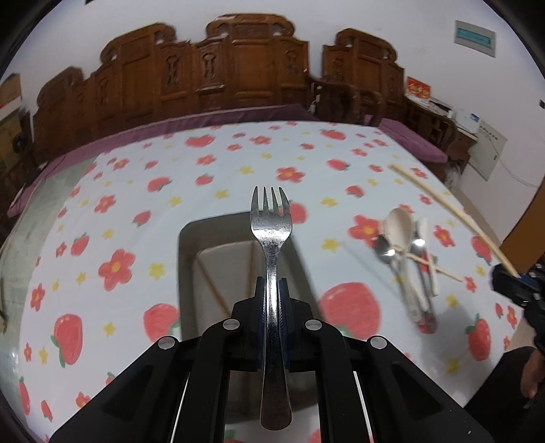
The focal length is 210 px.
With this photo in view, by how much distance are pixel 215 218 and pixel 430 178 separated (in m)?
0.571

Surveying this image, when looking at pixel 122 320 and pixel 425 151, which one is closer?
pixel 122 320

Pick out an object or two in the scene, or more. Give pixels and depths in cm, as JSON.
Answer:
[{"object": "metal tray", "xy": [187, 259], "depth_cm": 23.0}, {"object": "metal fork", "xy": [271, 232], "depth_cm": 13.9}]

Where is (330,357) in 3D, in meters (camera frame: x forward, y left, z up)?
(0.061, -0.020, -0.043)

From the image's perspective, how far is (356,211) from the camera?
1.097 feet

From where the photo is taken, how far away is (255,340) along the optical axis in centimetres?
7.3

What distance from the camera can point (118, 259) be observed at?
0.247 metres

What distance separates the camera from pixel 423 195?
0.389 m

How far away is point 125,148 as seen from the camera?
498 millimetres

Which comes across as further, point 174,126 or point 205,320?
point 174,126

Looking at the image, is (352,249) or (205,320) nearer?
(205,320)

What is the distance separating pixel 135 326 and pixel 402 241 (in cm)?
38.0

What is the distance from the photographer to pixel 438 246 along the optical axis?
0.290 m

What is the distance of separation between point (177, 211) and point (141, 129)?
0.975 m

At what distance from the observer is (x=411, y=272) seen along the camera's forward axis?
256mm

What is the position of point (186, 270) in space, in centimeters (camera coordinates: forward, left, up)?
(21.8, 9.5, -4.3)

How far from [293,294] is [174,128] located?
99.8cm

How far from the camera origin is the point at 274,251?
0.434 ft
